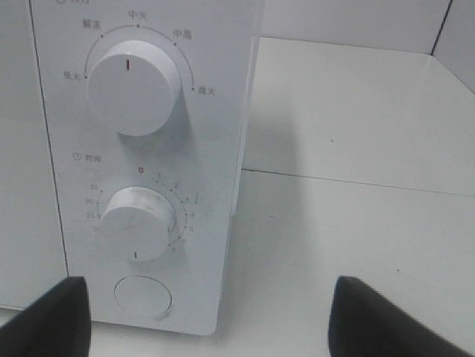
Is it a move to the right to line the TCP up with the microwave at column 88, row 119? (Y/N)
N

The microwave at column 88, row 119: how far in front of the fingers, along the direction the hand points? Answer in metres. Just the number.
0.110

